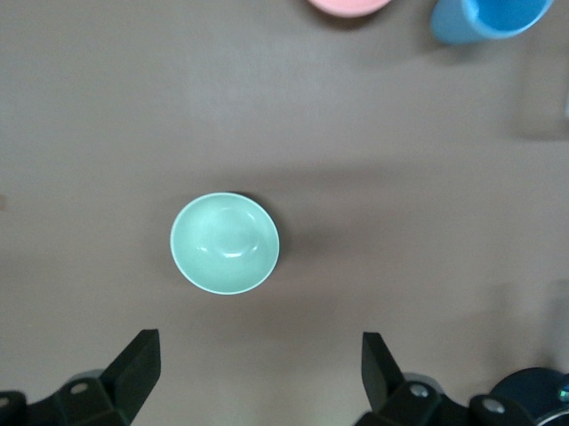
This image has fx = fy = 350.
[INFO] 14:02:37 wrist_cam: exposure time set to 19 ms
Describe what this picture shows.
A mint-green bowl sits on a plain greyish surface between two black gripper fingers, with a pink item and a blue cup partly visible at the top edge.

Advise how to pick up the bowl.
Grip it gently by the rim and keep it level as you lift.

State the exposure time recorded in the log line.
19 ms

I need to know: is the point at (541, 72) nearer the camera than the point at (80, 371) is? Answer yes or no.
Yes.

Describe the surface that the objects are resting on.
They are on a smooth, plain, greyish-beige surface with soft shadows.

